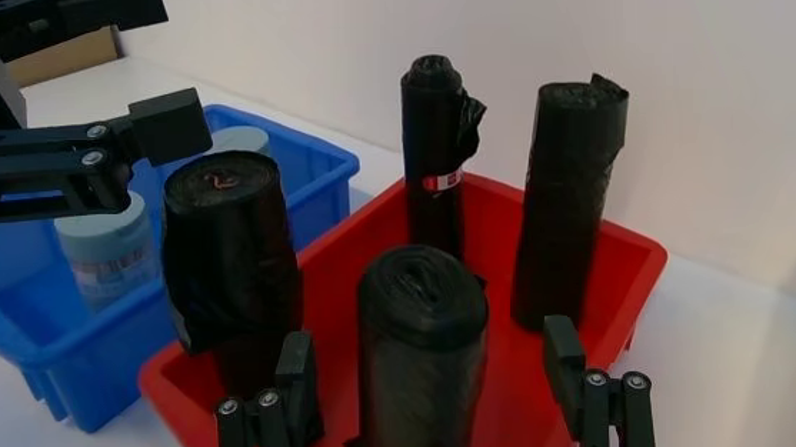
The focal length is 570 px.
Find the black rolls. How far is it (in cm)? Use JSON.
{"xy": [419, 350], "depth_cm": 15.9}
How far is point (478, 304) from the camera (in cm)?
16.5
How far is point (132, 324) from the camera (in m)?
0.30
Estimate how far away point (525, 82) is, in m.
0.46
